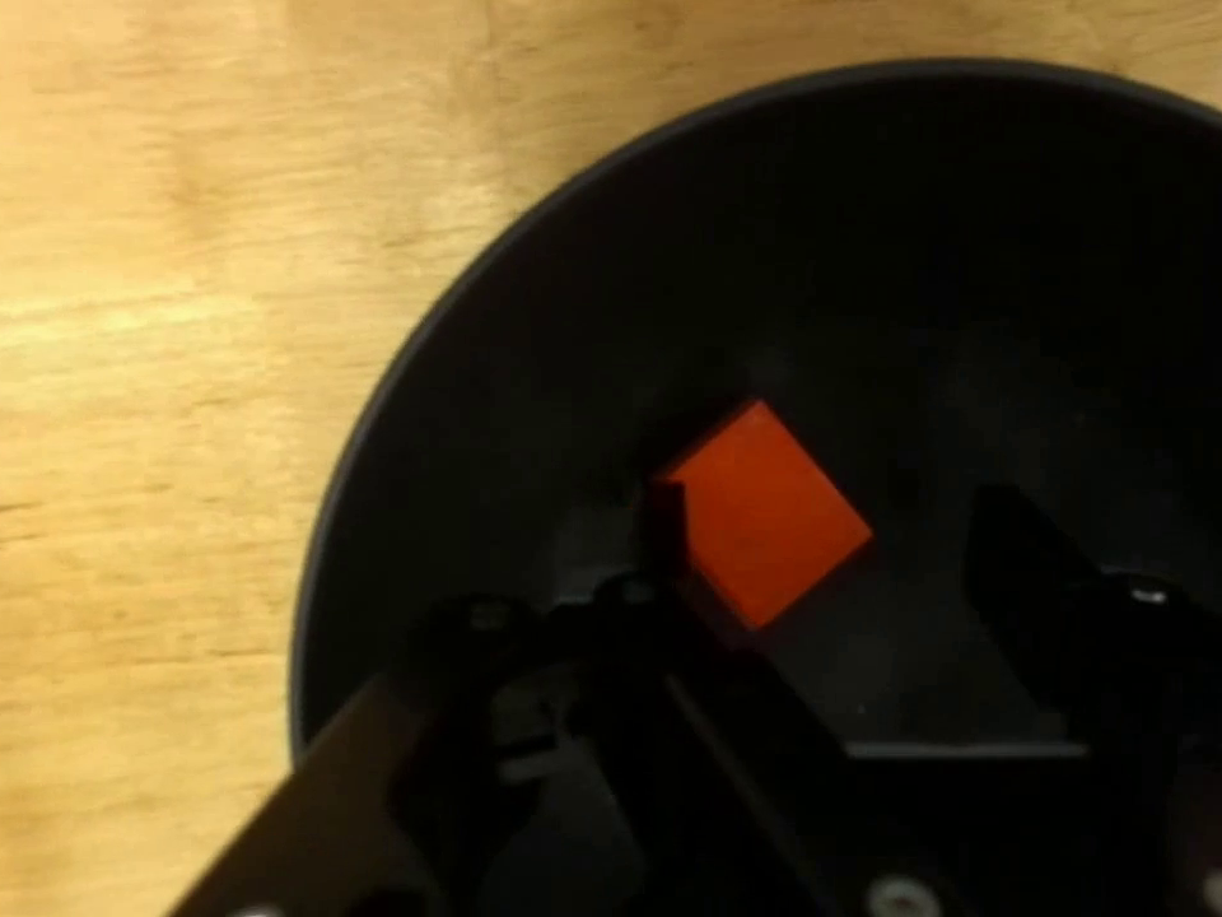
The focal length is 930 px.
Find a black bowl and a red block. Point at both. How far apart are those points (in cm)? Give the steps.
Black bowl: pixel (941, 229), depth ≈ 14.8 cm
Red block: pixel (765, 517), depth ≈ 16.7 cm
Offset across the image ≈ 5.4 cm
Depth offset = 16.7 − 14.8 = 1.9 cm
Total distance = √(offset across the image² + depth offset²) = √(5.4² + 1.9²) = 5.7 cm
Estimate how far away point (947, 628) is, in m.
0.18
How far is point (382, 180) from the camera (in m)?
0.18
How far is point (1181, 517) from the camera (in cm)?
17.0
